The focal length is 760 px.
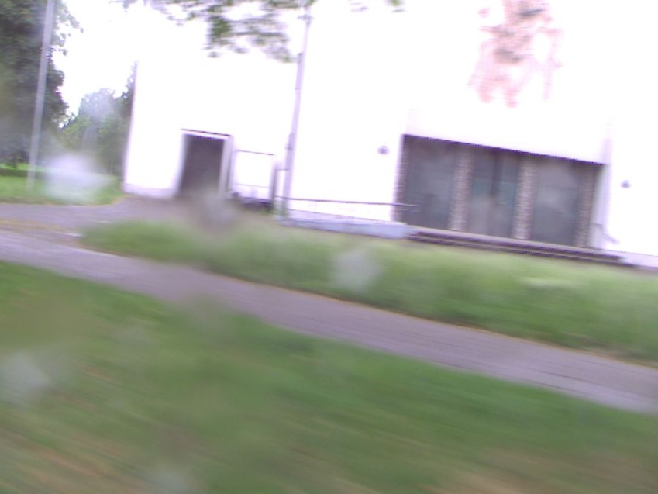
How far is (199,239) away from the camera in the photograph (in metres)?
13.6

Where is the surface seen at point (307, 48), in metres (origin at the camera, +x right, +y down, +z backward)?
(-0.76, -6.68, -26.48)

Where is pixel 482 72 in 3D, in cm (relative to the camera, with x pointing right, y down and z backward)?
(558, -615, -2783)

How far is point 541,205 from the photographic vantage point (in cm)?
2910

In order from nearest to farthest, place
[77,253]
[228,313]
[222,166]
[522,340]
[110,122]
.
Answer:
[228,313] < [522,340] < [77,253] < [222,166] < [110,122]

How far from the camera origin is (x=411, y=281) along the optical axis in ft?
35.7

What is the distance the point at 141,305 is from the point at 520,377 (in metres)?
3.69

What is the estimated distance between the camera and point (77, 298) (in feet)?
25.2

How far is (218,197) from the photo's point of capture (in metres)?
32.0

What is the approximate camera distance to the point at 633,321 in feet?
31.0

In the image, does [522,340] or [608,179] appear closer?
[522,340]

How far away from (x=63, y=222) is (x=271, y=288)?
8809mm

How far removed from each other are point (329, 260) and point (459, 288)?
225 centimetres

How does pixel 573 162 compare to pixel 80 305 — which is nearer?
pixel 80 305

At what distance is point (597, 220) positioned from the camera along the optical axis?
29.4m

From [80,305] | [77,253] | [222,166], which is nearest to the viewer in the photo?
[80,305]

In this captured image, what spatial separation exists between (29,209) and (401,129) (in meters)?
13.0

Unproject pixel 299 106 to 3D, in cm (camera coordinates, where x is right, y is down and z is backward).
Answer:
(-103, -476, -2668)

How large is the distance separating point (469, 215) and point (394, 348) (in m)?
21.9

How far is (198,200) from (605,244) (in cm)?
1646

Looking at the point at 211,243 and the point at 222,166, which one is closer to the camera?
the point at 211,243

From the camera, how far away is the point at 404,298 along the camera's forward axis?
9.99 meters

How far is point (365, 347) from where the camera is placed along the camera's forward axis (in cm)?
692
